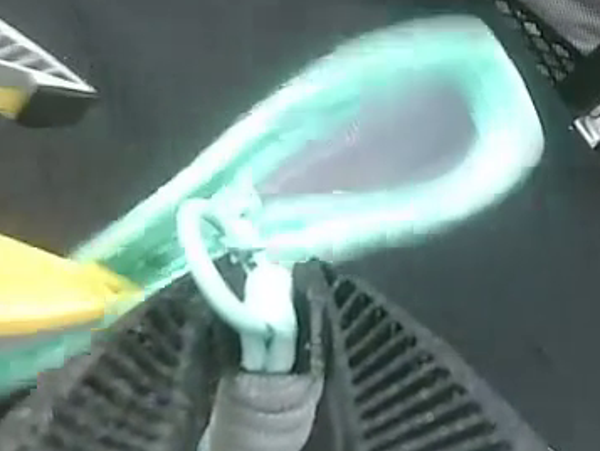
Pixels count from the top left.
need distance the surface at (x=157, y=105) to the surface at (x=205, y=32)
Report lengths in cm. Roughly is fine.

6 centimetres

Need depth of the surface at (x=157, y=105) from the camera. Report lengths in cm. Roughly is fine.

40 centimetres

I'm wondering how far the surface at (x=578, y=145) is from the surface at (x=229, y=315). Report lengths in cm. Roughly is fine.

47 centimetres

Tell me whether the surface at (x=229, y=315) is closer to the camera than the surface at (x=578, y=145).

Yes

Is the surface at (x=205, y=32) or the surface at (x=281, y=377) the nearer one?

The surface at (x=281, y=377)

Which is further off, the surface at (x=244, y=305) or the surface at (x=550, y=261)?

The surface at (x=550, y=261)

